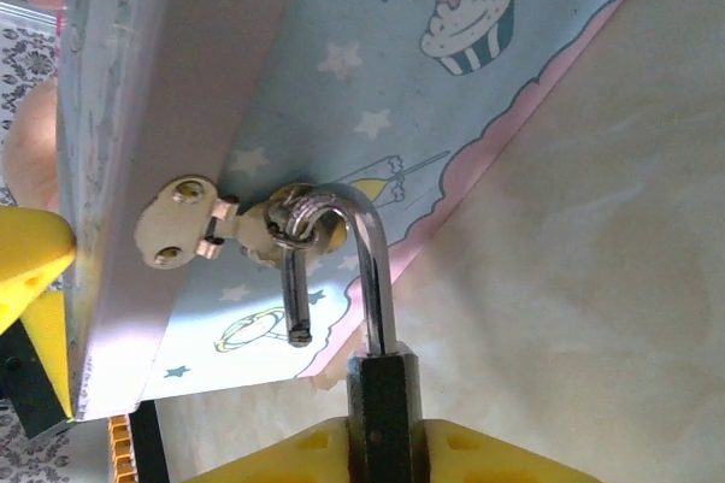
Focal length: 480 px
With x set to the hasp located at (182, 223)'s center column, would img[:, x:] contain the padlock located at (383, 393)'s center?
yes
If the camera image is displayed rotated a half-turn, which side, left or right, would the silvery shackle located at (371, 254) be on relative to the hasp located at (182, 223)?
left
